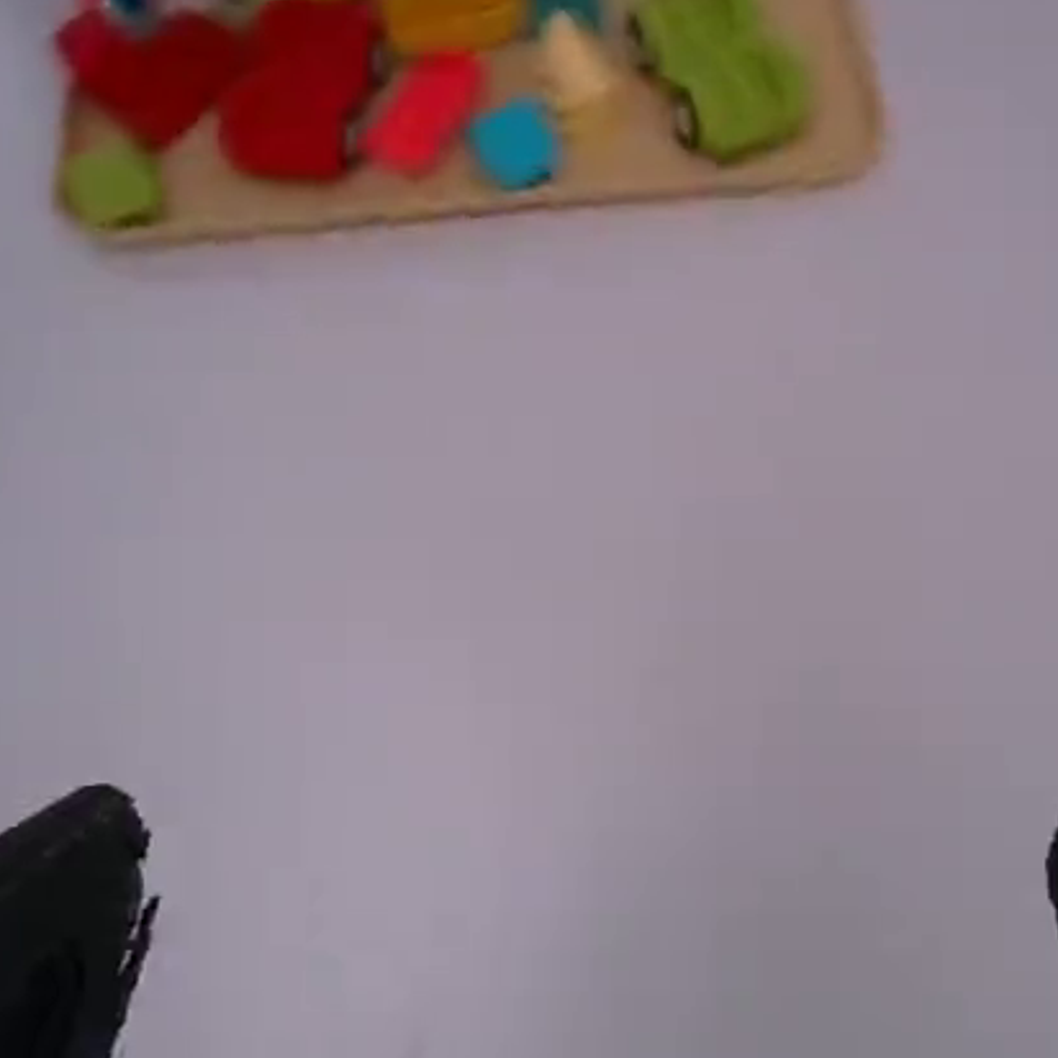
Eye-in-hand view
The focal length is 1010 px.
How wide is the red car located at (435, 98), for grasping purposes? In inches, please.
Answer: About 1.4 in, judging by the image.
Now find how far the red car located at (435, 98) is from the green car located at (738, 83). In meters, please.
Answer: My estimate is 0.137 m.
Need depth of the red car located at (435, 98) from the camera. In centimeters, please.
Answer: Approximately 46.0 cm.
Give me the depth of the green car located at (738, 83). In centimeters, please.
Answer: 44.7 cm.
